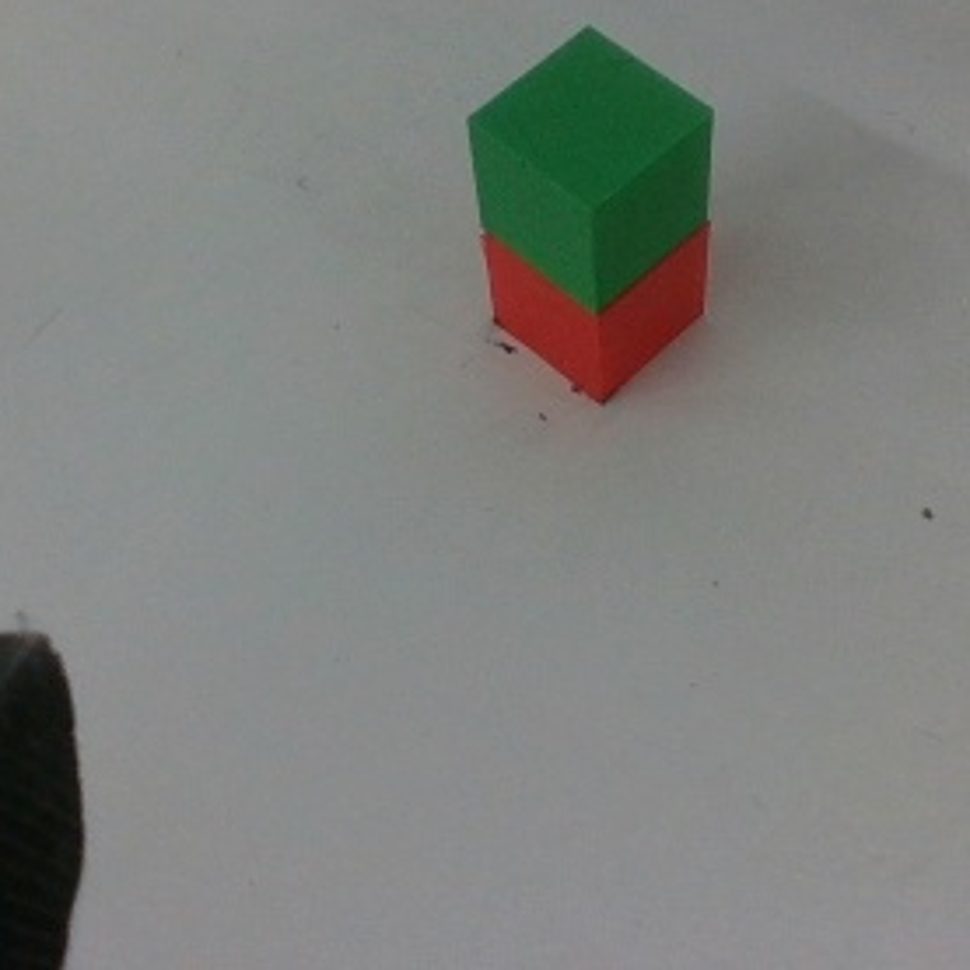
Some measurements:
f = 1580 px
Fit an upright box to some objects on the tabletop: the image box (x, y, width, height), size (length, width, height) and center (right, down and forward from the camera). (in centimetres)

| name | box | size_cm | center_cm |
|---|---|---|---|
| red cube | [483, 224, 228, 179] | [6.8, 3.7, 4.5] | [3.5, -4.9, 49.3] |

